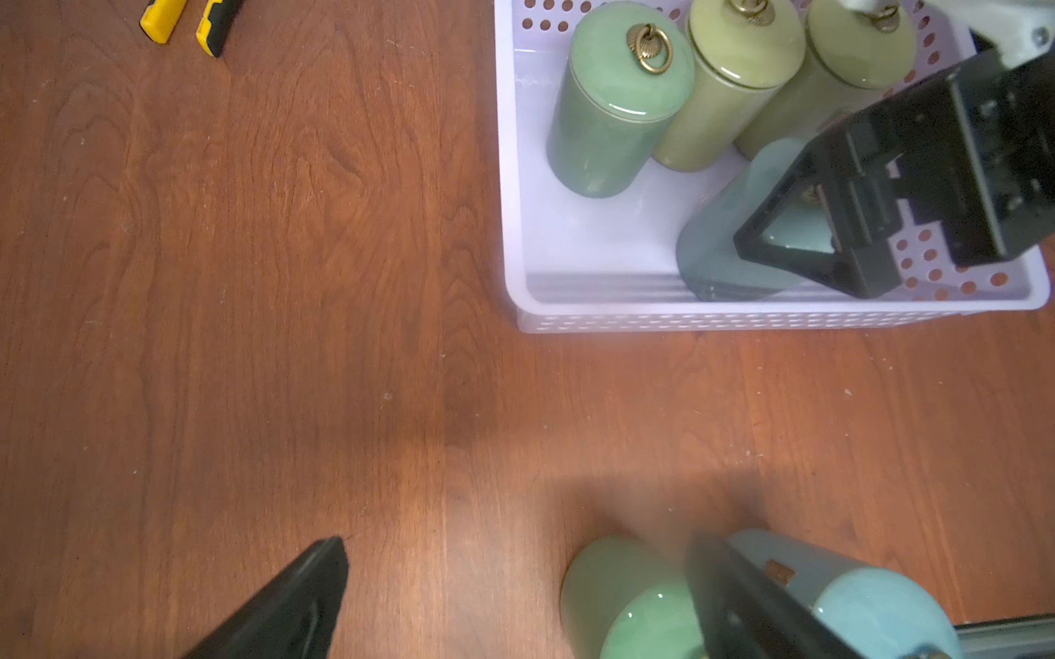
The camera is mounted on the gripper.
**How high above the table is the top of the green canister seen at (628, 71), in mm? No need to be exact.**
101

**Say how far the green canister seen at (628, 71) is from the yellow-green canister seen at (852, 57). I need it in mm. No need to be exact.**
160

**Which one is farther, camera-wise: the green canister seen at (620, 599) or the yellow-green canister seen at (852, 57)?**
yellow-green canister

